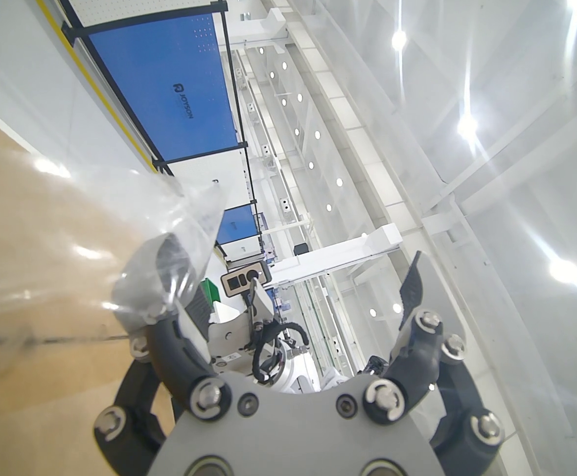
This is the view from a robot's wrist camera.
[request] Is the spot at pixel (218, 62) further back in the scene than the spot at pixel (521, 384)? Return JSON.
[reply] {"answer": false}
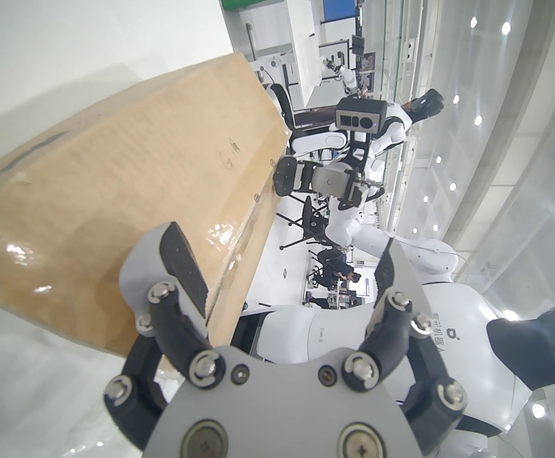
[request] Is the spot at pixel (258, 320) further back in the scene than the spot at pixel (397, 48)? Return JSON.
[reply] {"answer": false}
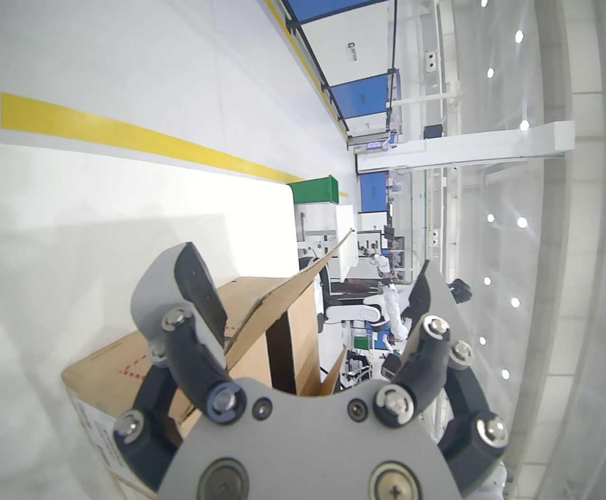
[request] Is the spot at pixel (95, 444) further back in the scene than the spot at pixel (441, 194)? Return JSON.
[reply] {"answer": false}
